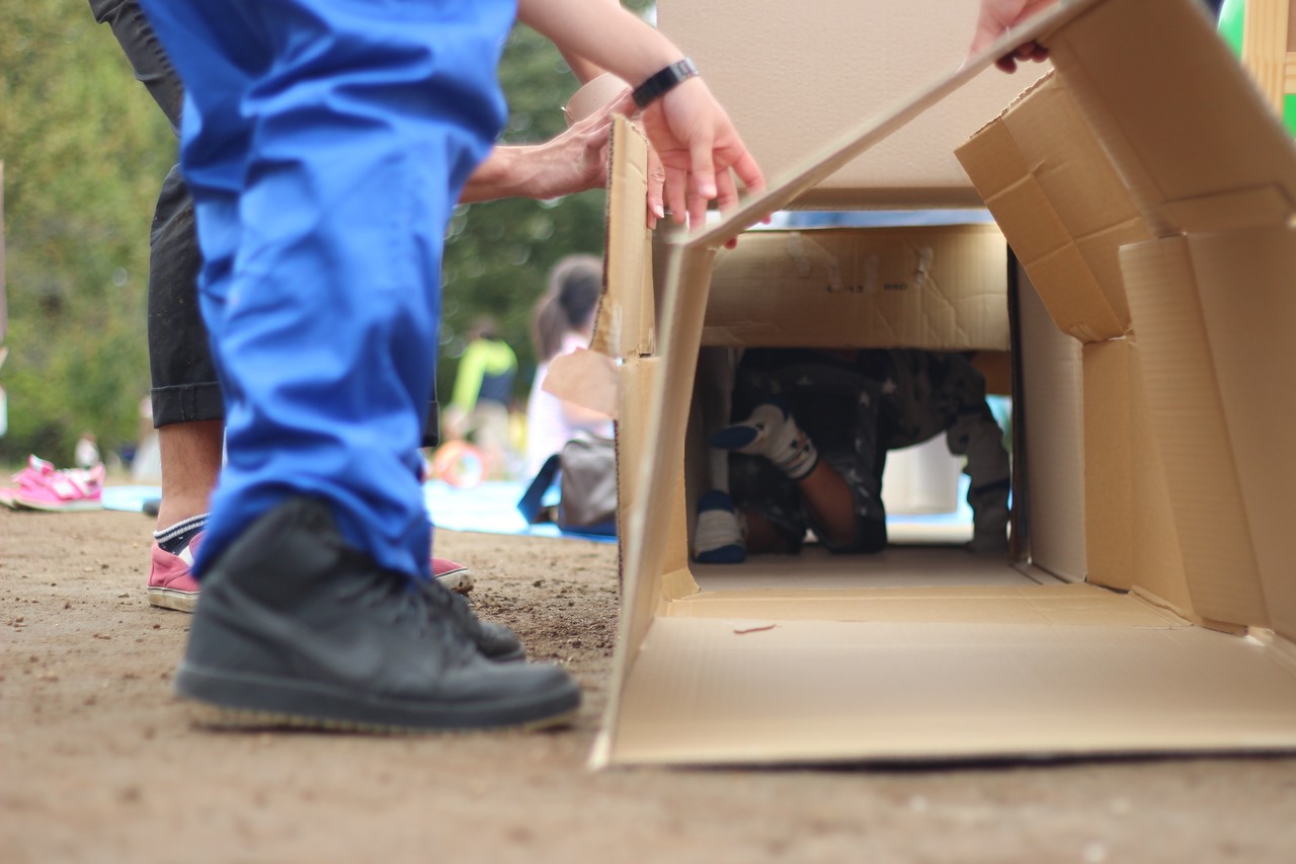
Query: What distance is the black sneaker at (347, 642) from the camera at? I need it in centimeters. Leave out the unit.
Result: 131.3
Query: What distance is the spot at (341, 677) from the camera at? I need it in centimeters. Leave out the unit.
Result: 130.9
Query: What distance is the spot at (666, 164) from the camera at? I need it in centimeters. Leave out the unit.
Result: 165.9
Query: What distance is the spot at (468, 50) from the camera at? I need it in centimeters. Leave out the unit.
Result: 133.6
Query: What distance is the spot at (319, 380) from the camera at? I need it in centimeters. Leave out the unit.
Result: 128.3
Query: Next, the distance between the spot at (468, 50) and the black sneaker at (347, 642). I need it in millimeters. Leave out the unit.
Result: 431
